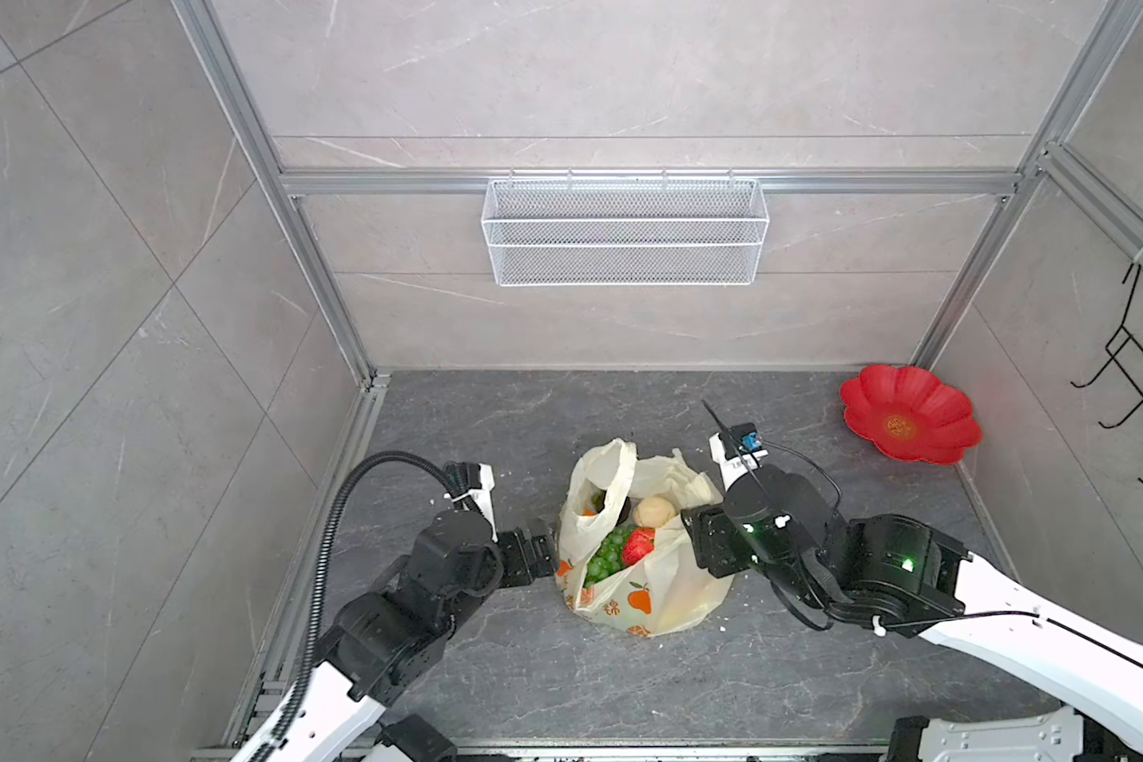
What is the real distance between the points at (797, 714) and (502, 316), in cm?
85.6
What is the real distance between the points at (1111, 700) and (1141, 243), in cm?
60.1
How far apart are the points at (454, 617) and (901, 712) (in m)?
0.656
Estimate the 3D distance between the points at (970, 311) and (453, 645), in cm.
109.6
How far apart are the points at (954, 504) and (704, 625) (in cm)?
51.5
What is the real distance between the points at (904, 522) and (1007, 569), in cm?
73.3
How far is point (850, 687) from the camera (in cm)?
83.7
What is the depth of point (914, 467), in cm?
107.5
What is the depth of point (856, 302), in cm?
113.7
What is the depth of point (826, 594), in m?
0.455
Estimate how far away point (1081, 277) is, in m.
0.861
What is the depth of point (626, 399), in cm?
118.4
